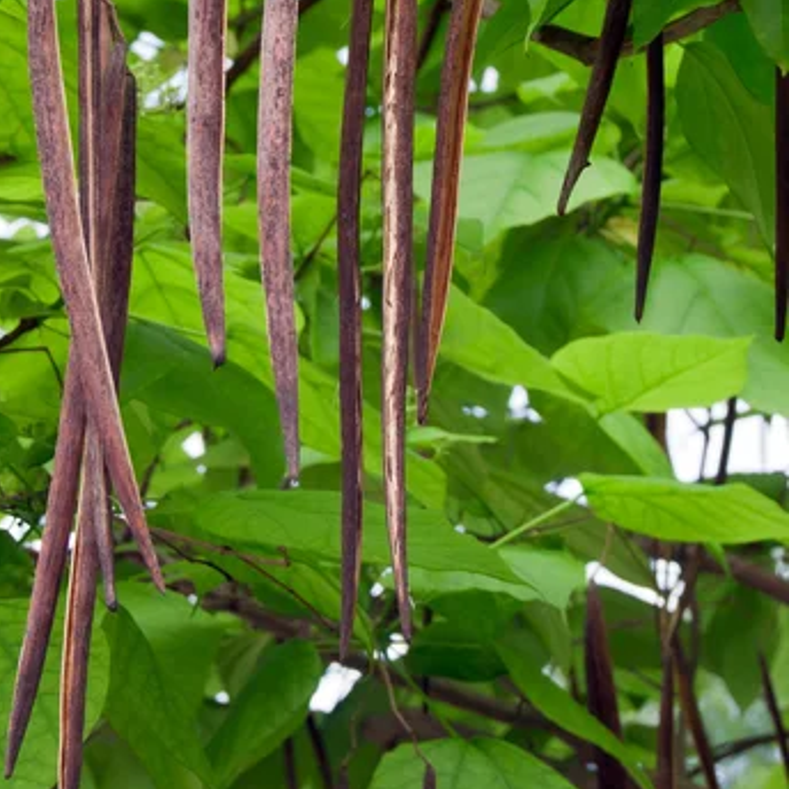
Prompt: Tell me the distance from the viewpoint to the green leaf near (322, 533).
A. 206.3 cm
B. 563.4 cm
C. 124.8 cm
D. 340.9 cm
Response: C

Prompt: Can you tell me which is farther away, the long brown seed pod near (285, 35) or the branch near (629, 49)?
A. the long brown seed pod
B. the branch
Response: B

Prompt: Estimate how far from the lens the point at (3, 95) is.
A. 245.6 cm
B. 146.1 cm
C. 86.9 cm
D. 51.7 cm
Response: B

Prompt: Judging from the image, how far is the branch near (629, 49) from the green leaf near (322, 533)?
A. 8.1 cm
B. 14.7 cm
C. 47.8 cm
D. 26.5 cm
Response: D

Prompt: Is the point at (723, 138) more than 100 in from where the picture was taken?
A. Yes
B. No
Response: B

